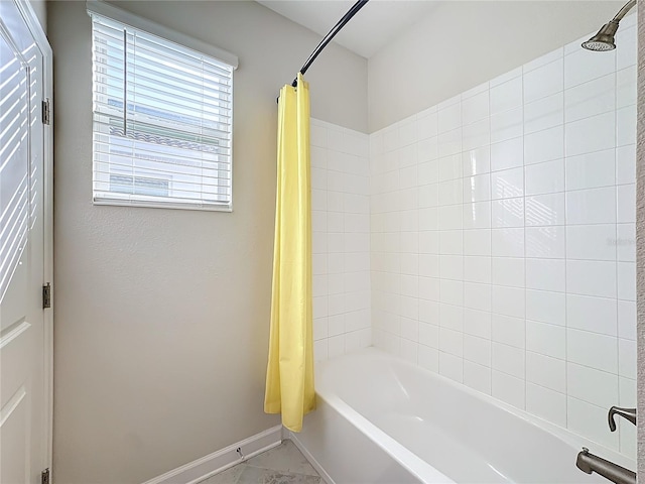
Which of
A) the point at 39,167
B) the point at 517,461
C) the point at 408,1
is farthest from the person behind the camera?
the point at 408,1

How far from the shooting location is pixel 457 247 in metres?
1.71

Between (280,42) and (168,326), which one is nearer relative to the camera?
(168,326)

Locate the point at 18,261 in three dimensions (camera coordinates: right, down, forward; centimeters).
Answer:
(-104, 7, 97)

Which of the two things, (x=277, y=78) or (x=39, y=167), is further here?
(x=277, y=78)

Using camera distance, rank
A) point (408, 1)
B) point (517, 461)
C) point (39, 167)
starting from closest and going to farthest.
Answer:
point (39, 167) → point (517, 461) → point (408, 1)

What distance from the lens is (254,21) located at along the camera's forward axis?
1.77m

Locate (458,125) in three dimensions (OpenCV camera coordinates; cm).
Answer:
(81, -70, 171)

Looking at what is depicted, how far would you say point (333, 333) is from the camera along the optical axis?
2092 mm

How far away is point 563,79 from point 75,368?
2.56 meters

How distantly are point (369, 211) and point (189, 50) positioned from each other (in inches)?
60.8

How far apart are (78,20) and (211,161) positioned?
786 mm

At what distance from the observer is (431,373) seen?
1.84 m

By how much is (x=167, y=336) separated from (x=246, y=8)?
1.95 m

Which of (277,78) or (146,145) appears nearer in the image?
(146,145)

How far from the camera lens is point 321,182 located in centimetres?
205

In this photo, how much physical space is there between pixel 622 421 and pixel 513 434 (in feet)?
1.43

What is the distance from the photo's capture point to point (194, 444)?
1556 mm

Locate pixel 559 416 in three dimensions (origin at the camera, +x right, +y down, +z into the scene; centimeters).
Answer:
(109, 80, 131)

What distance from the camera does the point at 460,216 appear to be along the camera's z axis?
1.70 metres

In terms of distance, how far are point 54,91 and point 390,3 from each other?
6.18 ft

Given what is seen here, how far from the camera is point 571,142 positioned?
1268 millimetres

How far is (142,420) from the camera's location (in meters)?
1.42
